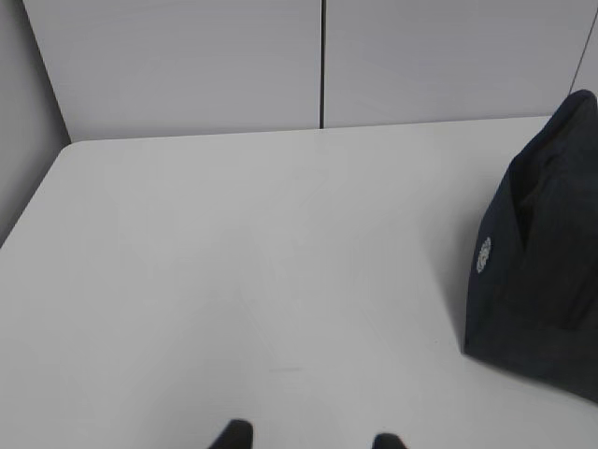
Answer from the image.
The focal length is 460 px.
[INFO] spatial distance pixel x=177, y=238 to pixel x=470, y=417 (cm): 33.4
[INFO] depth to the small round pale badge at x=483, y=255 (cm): 40.3
